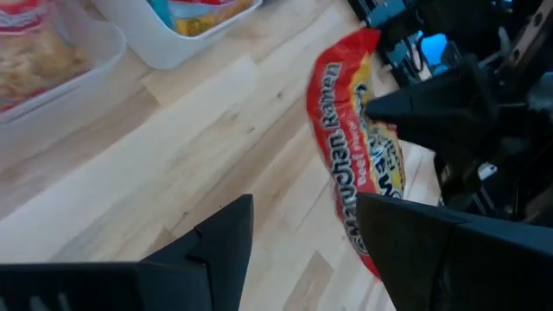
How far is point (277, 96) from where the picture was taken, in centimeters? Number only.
40.7

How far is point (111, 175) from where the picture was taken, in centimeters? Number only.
25.7

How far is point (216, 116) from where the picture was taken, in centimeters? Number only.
33.8

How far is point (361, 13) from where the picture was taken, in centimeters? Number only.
59.0

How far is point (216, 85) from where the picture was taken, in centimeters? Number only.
34.7

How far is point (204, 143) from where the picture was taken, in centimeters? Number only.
32.1

